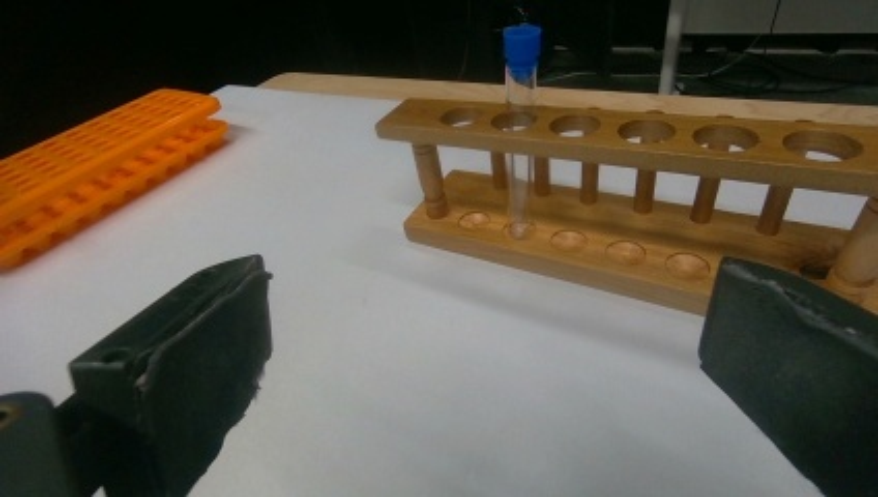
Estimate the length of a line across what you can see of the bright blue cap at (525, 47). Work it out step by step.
Real size ≈ 1.5 cm
Opposite edges: (504, 47), (539, 47)
Apparent size = 539 − 504 = 35 px
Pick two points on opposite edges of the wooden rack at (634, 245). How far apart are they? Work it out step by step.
Real size ≈ 8.9 cm
Opposite edges: (622, 292), (633, 113)
Apparent size = √((633 − 622)² + (292 − 113)²) = 179 px
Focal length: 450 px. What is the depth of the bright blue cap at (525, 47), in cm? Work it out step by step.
Distance = focal length × real size ÷ apparent size = 450 × 1.5 ÷ 35 = 19.3 cm
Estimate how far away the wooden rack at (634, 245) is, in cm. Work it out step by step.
Distance = focal length × real size ÷ apparent size = 450 × 8.9 ÷ 179 = 22.4 cm
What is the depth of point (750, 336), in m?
0.08
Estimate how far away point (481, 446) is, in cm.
18.9
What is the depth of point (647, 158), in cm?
18.2
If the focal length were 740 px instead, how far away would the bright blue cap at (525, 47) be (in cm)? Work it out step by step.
Distance = focal length × real size ÷ apparent size = 740 × 1.5 ÷ 35 = 31.7 cm
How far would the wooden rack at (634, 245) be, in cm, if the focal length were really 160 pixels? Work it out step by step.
Distance = focal length × real size ÷ apparent size = 160 × 8.9 ÷ 179 = 8.0 cm
